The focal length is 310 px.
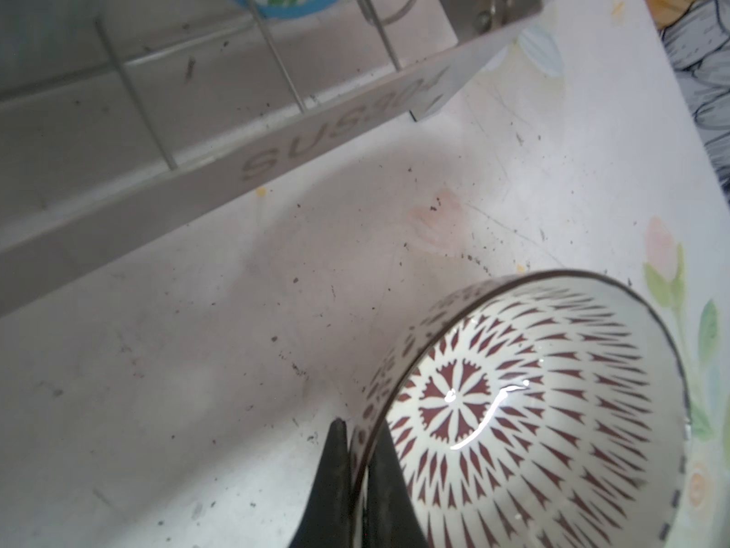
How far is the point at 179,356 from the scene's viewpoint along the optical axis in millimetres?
108

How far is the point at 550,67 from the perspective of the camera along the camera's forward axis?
20.0cm

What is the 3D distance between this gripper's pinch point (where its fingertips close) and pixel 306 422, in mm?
35

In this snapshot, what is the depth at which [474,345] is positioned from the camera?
128 mm

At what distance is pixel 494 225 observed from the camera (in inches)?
6.71

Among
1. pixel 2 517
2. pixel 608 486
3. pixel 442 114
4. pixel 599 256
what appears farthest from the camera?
pixel 599 256

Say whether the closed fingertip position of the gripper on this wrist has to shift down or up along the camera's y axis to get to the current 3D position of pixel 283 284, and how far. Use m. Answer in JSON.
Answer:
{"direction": "up", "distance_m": 0.044}

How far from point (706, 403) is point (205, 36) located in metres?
0.391

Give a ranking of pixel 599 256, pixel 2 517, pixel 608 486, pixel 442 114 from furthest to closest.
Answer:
pixel 599 256 > pixel 442 114 > pixel 608 486 > pixel 2 517

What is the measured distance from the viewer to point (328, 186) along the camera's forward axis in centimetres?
13.3

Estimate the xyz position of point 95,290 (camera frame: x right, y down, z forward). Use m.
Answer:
(-0.089, 0.005, 0.099)

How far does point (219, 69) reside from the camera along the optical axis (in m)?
0.118

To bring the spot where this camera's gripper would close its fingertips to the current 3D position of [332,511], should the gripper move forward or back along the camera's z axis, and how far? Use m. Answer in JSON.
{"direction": "back", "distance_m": 0.033}

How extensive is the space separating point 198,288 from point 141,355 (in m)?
0.027

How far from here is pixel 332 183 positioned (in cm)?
13.4

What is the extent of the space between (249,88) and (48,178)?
0.243ft

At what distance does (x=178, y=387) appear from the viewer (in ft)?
0.351

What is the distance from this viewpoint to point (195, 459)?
0.354 feet

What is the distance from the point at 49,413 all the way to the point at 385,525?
10.6cm

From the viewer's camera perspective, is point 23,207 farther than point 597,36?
No

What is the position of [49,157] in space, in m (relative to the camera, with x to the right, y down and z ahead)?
(-0.102, -0.035, 0.096)

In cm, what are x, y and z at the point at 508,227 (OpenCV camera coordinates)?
(8.1, -2.5, 17.4)

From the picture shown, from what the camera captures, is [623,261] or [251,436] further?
[623,261]

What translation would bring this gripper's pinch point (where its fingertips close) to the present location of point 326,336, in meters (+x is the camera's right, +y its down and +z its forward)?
(-0.013, -0.024, 0.033)

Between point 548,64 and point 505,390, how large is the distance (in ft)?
0.640

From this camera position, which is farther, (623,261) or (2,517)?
(623,261)

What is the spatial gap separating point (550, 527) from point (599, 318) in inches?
2.99
